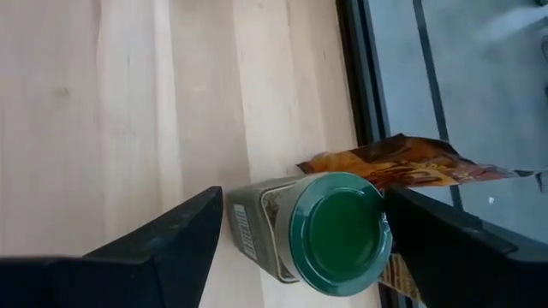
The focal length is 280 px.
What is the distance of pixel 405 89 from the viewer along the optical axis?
1.449 meters

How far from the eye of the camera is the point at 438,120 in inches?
59.65

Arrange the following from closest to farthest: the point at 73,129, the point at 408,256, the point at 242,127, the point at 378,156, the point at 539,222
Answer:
the point at 408,256
the point at 378,156
the point at 73,129
the point at 242,127
the point at 539,222

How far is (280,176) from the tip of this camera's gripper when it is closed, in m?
0.097

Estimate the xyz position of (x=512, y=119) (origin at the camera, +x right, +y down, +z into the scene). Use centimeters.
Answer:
(154.1, -21.4, 176.6)

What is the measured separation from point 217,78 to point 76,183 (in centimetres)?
11.0

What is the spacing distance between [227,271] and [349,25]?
0.724 ft

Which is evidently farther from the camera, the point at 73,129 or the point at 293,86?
the point at 293,86

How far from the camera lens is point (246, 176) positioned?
7.75 inches

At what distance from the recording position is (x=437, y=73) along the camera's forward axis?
1564mm

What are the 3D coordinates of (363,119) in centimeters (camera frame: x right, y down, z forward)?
(7.6, -2.8, 23.3)

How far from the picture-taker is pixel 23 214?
149 mm

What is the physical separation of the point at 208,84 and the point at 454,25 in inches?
79.85

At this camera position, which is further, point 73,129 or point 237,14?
point 237,14

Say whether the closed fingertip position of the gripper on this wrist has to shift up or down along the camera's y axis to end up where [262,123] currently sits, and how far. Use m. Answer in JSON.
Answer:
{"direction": "up", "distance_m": 0.040}

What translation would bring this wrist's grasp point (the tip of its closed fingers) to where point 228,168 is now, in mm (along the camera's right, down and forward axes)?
(-42, -8, 84)

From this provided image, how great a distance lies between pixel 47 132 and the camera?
0.518ft

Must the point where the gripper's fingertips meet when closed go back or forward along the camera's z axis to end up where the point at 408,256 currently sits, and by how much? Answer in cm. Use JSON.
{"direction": "back", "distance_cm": 2.2}

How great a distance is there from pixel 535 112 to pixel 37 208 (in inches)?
101.77

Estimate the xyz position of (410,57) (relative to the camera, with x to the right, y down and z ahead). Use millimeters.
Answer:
(750, -517, 1501)

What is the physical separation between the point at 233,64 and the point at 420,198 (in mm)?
159

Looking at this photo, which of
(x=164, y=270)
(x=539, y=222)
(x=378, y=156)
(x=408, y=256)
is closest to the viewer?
(x=164, y=270)

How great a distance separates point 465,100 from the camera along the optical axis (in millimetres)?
1622

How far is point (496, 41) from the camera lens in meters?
1.825

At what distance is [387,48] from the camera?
1446 millimetres

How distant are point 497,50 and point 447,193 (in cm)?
113.1
